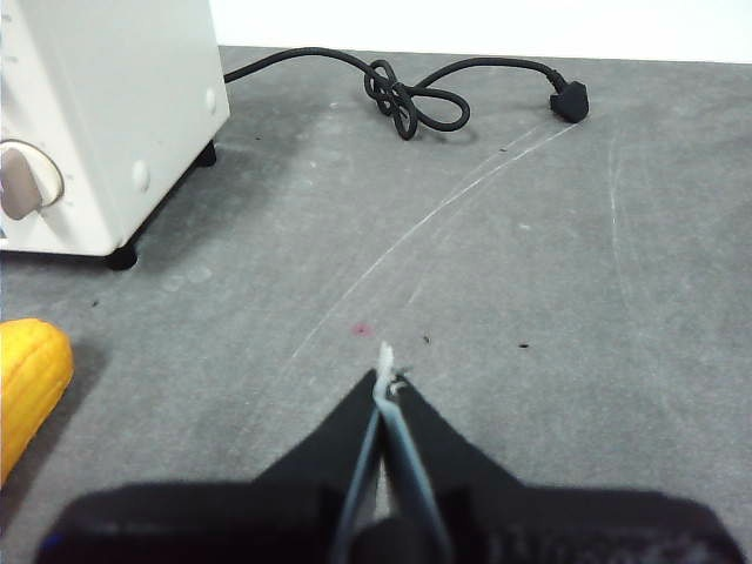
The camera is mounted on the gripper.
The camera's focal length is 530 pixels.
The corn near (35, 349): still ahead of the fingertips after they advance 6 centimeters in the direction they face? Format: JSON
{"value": true}
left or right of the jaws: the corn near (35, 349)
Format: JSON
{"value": "left"}
